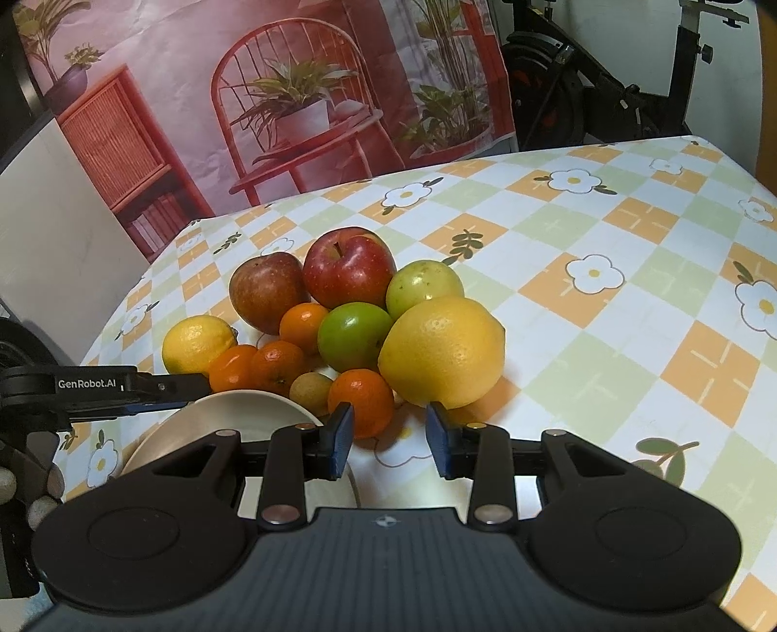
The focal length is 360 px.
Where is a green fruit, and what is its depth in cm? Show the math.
Pixel: (425, 279)
Edges: (386, 297), (455, 273)
Apparent size = √((455 − 386)² + (297 − 273)²) = 73 px
Physical size ≈ 4.4 cm
Depth = focal length × physical size ÷ apparent size = 360 × 4.4 ÷ 73 = 21.7 cm
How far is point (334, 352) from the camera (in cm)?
20.8
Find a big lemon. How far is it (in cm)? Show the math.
Pixel: (443, 352)
Edges: (401, 396), (487, 310)
Apparent size = √((487 − 401)² + (396 − 310)²) = 122 px
Physical size ≈ 5.8 cm
Depth = focal length × physical size ÷ apparent size = 360 × 5.8 ÷ 122 = 17.1 cm
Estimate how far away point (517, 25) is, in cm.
87.9
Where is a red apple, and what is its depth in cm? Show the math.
Pixel: (349, 264)
Edges: (303, 269), (395, 265)
Apparent size = √((395 − 303)² + (269 − 265)²) = 92 px
Physical size ≈ 6.4 cm
Depth = focal length × physical size ÷ apparent size = 360 × 6.4 ÷ 92 = 25.0 cm
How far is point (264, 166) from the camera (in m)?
0.823
